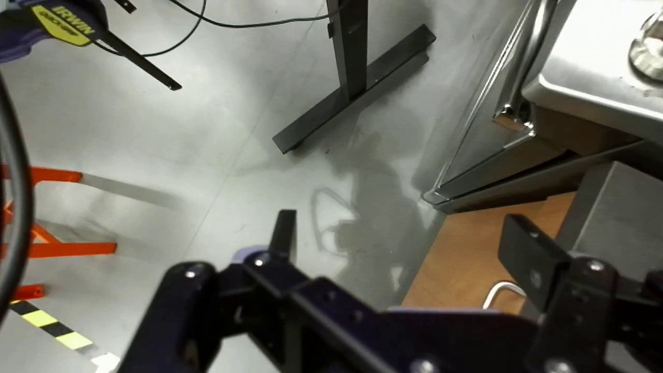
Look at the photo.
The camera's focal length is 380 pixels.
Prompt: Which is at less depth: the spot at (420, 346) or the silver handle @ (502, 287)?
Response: Pretty sure it's the spot at (420, 346).

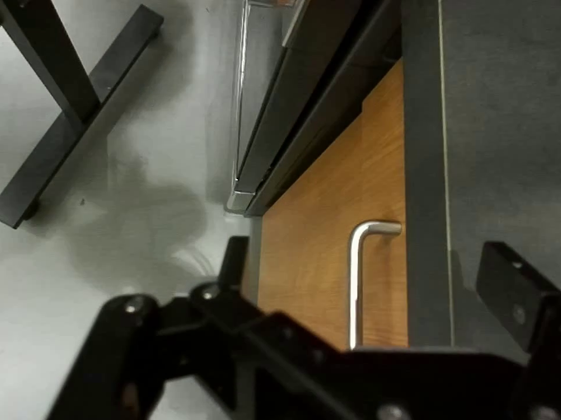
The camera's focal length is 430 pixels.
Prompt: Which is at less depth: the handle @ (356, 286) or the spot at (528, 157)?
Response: Pretty sure it's the spot at (528, 157).

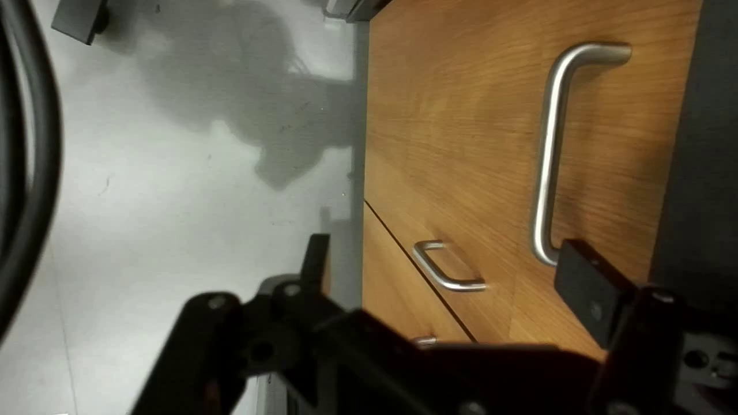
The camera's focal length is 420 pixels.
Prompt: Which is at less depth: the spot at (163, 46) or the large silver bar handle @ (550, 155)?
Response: Pretty sure it's the large silver bar handle @ (550, 155).

